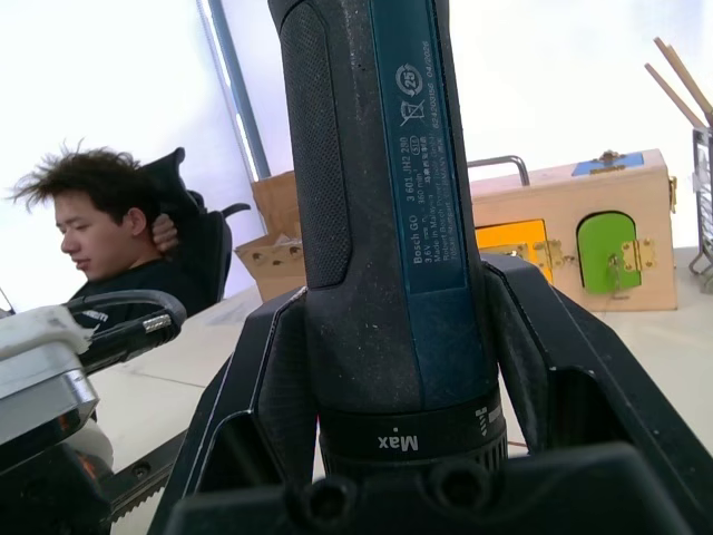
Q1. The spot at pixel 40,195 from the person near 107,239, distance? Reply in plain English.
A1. Measured in 3D, the distance from the spot at pixel 40,195 to the person near 107,239 is 17.3 cm.

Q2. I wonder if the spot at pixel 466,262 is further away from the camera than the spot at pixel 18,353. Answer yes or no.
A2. No

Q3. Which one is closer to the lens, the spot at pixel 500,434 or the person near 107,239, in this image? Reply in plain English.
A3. Weighing the spot at pixel 500,434 against the person near 107,239 for camera distance, the nearer is the spot at pixel 500,434.

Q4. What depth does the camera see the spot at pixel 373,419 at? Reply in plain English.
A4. As far as I can tell, the spot at pixel 373,419 is 7.8 cm from the camera.

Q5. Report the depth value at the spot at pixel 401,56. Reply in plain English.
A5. The spot at pixel 401,56 sits 7.5 cm from the camera.

